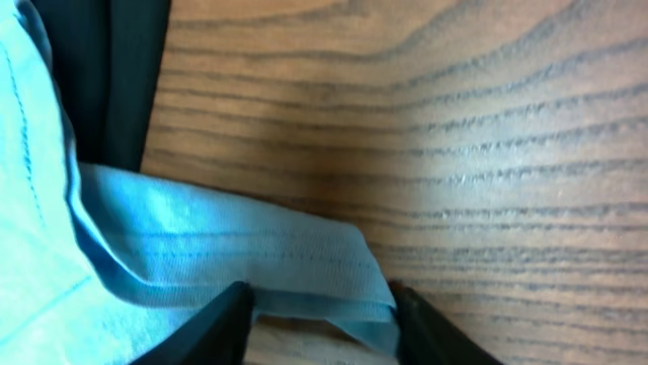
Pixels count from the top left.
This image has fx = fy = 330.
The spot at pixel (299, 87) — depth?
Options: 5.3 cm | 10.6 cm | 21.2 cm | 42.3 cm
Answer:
10.6 cm
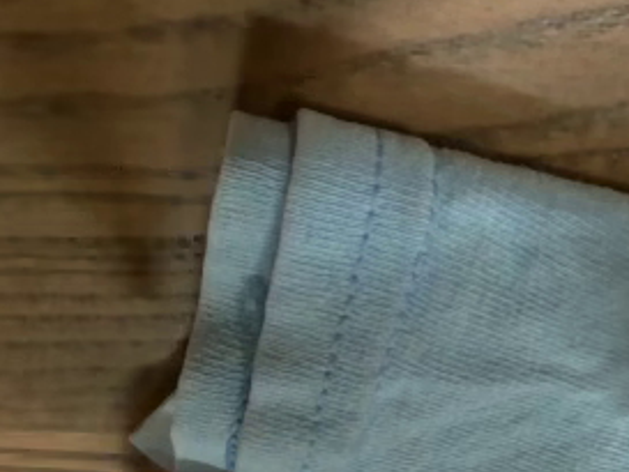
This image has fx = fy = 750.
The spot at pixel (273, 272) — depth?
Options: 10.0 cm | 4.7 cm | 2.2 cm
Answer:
10.0 cm
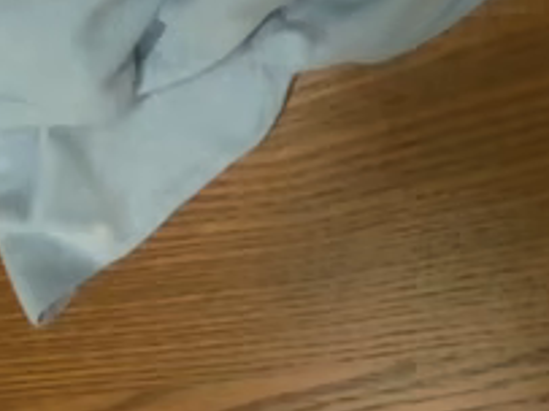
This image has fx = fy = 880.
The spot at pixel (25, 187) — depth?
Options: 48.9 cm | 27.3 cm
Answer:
27.3 cm
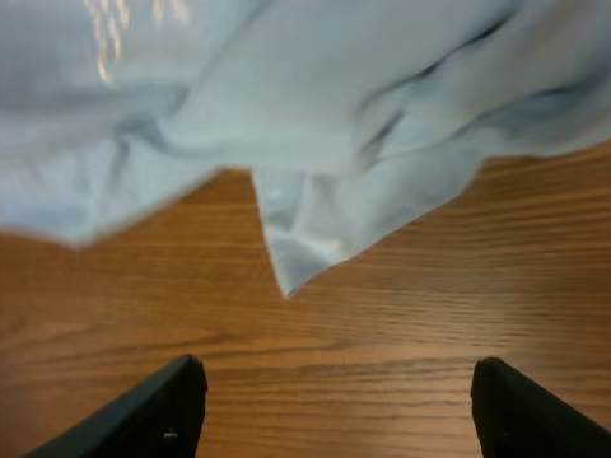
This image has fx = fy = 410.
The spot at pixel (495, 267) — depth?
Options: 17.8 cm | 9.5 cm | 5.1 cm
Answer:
17.8 cm
